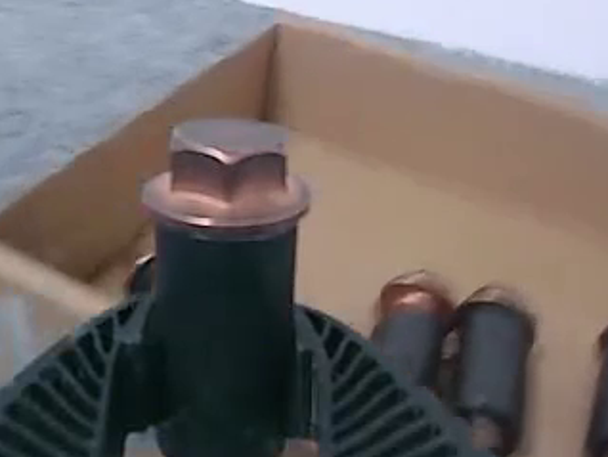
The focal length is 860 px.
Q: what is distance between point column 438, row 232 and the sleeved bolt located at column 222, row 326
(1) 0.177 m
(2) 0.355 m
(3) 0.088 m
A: (1) 0.177 m
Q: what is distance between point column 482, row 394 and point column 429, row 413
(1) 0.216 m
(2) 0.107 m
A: (2) 0.107 m
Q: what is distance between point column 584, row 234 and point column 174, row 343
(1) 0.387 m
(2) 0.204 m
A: (2) 0.204 m
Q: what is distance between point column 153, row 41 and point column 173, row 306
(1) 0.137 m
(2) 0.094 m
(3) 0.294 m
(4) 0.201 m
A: (3) 0.294 m
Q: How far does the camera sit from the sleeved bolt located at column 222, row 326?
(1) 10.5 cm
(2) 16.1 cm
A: (1) 10.5 cm
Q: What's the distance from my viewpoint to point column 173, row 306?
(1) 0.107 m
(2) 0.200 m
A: (1) 0.107 m
